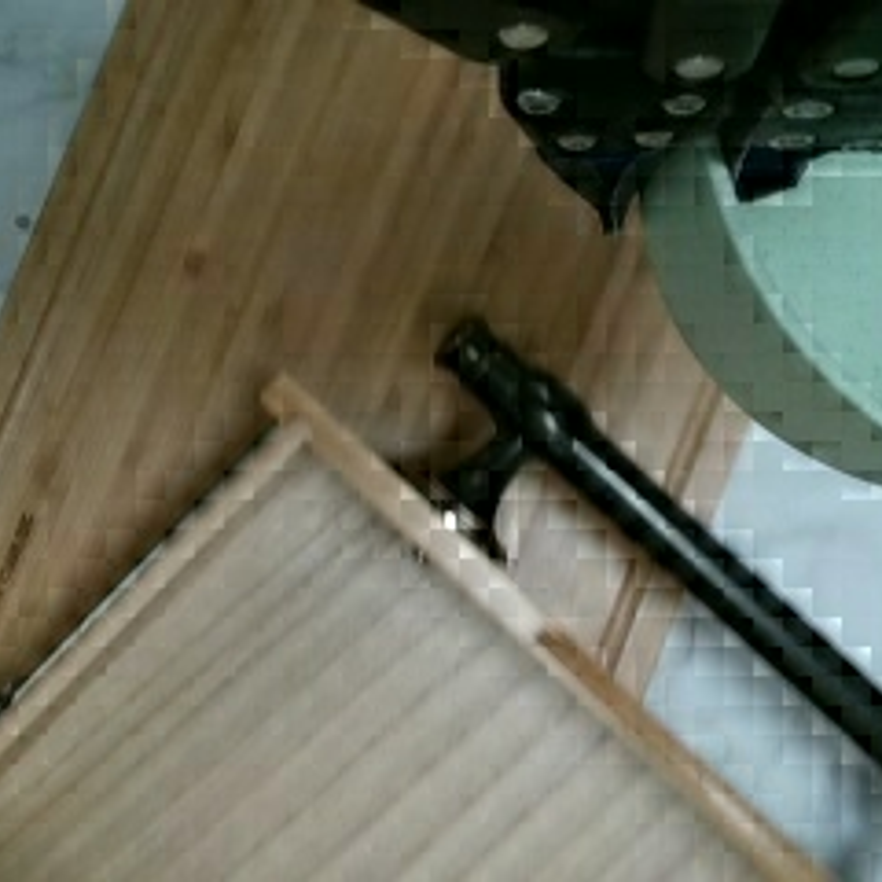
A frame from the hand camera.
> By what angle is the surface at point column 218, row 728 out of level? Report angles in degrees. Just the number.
2
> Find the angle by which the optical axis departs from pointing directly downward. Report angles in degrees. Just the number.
3
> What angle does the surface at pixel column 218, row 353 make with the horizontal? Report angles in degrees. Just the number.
0
